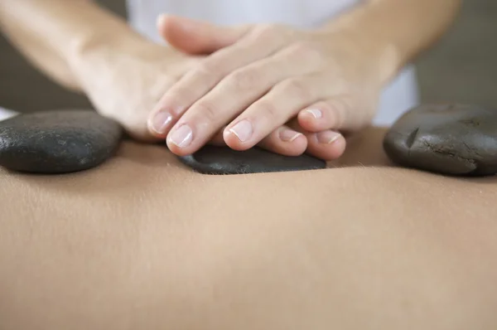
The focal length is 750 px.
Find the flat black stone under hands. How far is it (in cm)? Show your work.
Pixel: (247, 162)
Edge pixels: (179, 158), (325, 163)
Size in pixels = sqrt((325 - 179)^2 + (163 - 158)^2) = 146 px
True size: about 7.5 cm
Distance from the camera = focal length * true size / size in pixels = 750 * 7.5 / 146 = 38.5 cm
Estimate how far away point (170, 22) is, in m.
0.448
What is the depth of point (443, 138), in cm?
36.9
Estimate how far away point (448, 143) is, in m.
0.367
